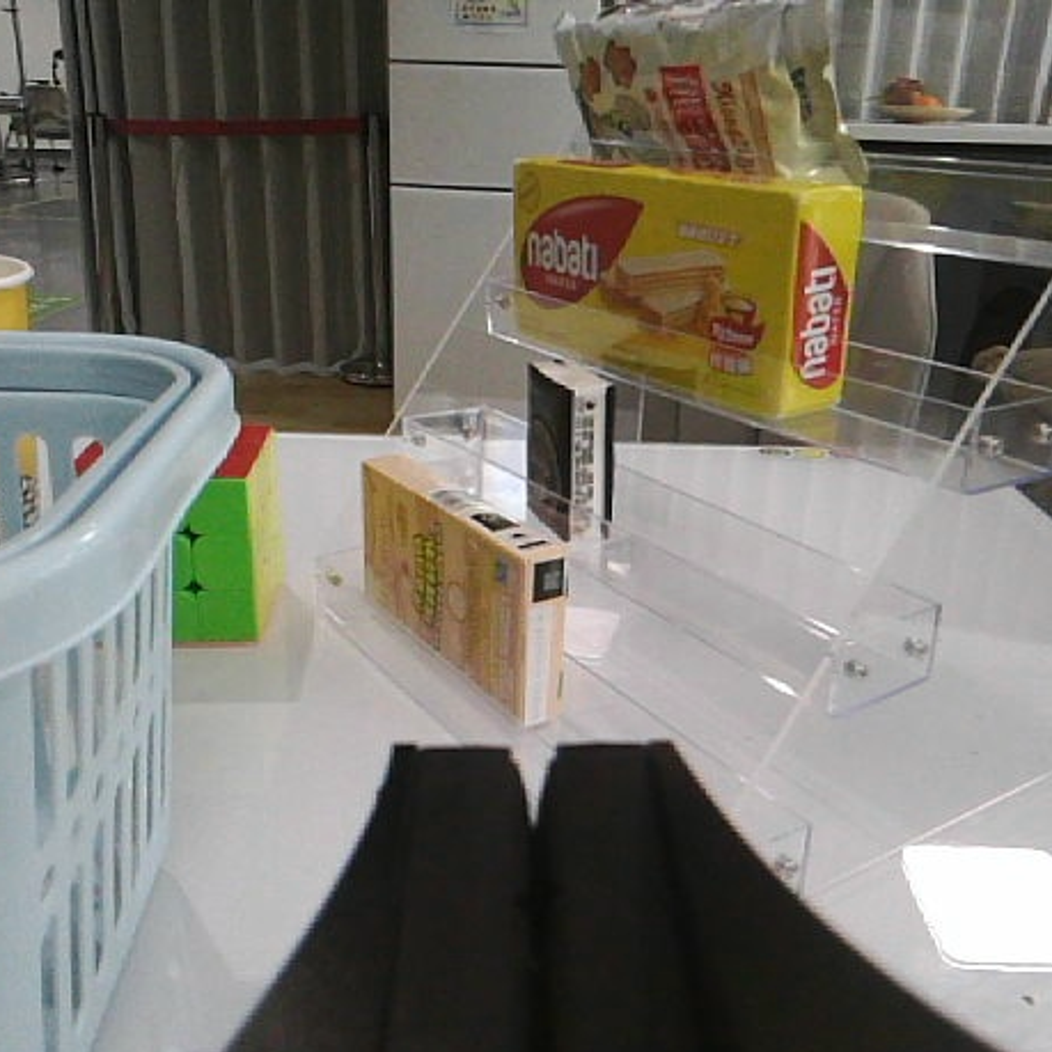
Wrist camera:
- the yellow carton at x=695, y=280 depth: 48.6 cm
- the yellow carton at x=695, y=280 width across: 9.3 cm
